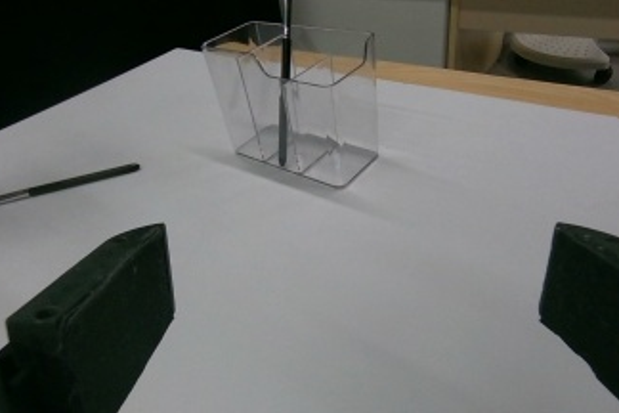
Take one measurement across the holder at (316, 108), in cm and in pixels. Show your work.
Real size ≈ 13.4 cm
Edges: (218, 101), (377, 101)
Apparent size = 377 − 218 = 159 px
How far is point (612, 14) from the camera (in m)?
1.152
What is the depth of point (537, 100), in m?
0.430
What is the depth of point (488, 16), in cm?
134.0
